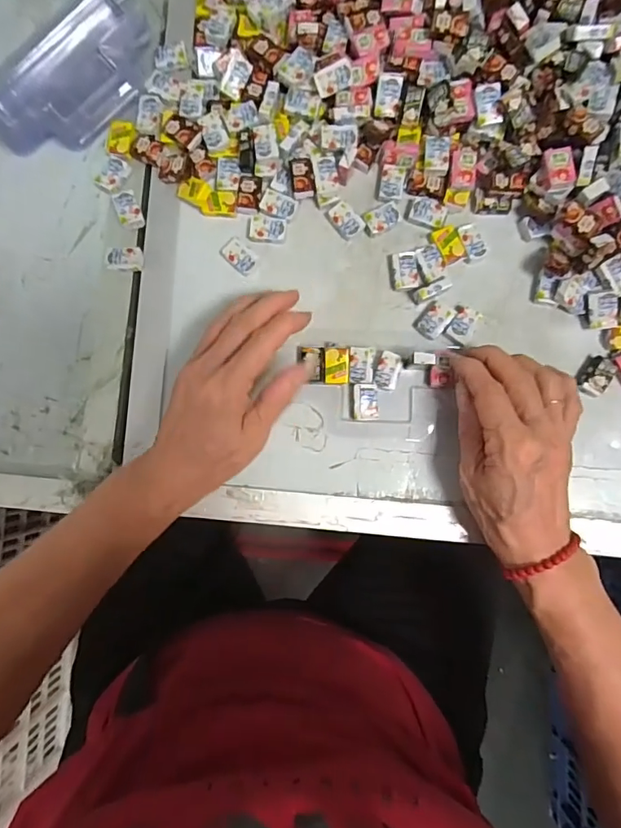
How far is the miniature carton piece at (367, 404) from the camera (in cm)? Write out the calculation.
Opposite edges: (365, 384), (365, 421)
True span: about 2.7 cm
Apparent span = 421 - 384 = 37 px
Focal length: about 490 px
Depth = focal length * true span / apparent span = 490 * 2.7 / 37 = 35.8 cm
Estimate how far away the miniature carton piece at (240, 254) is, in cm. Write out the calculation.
Opposite edges: (225, 243), (254, 269)
True span: about 2.9 cm
Apparent span = sqrt((254 - 225)^2 + (269 - 243)^2) = 39 px
Depth = focal length * true span / apparent span = 490 * 2.9 / 39 = 36.4 cm
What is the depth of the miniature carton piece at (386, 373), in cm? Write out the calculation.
Opposite edges: (393, 352), (381, 390)
True span: about 2.8 cm
Apparent span = sqrt((393 - 381)^2 + (390 - 352)^2) = 40 px
Depth = focal length * true span / apparent span = 490 * 2.8 / 40 = 34.3 cm
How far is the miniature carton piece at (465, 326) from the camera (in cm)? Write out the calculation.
Opposite edges: (471, 308), (453, 344)
True span: about 2.9 cm
Apparent span = sqrt((471 - 453)^2 + (344 - 308)^2) = 40 px
Depth = focal length * true span / apparent span = 490 * 2.9 / 40 = 35.5 cm
